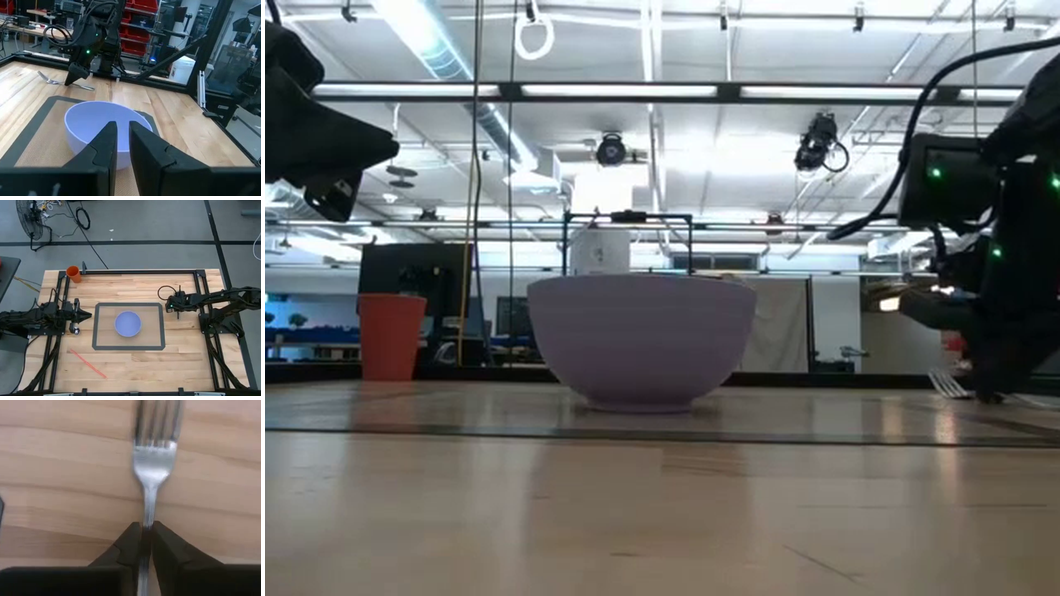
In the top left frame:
The lavender bowl at (89, 121) sideways from the fingers: how far? Round it.

Roughly 5 centimetres to the left for the lavender bowl at (89, 121).

The lavender bowl at (89, 121) — how far ahead of the fingertips along the approach axis? Round it.

Roughly 24 centimetres.

